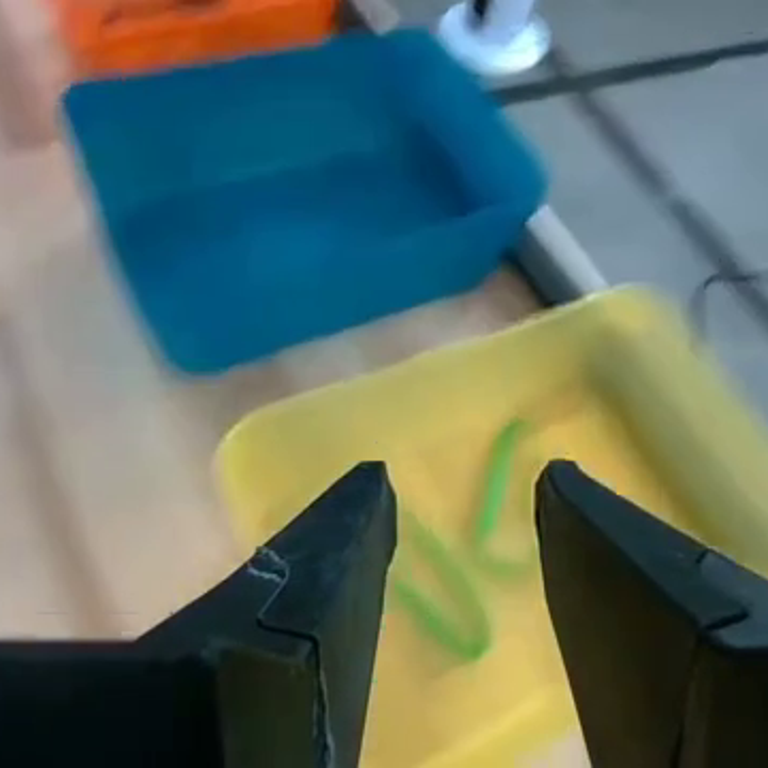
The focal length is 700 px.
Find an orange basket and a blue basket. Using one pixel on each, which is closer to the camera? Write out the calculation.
Orange basket: pixel (129, 35), depth ~ 33.1 cm
Blue basket: pixel (314, 173), depth ~ 37.3 cm
Comparison: 33.1 < 37.3
Answer: orange basket
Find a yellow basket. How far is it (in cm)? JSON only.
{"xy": [628, 404], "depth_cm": 31.0}
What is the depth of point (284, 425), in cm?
23.6
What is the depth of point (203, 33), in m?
0.351
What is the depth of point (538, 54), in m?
1.862
